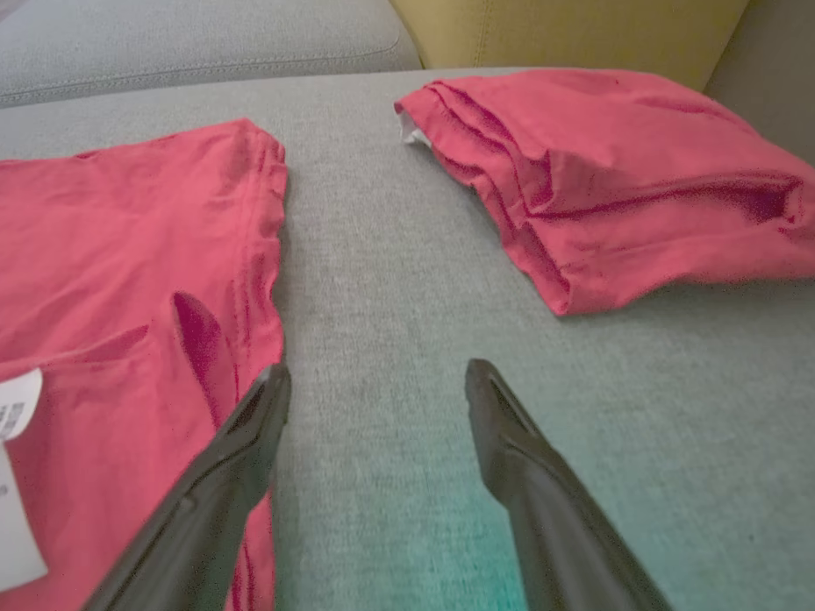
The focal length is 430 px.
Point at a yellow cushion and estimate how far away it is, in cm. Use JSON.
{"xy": [563, 25], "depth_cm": 39.7}
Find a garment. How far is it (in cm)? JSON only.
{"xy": [27, 254], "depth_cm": 16.7}
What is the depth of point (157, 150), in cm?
19.2
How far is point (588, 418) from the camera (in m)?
0.132
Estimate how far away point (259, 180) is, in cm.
17.9
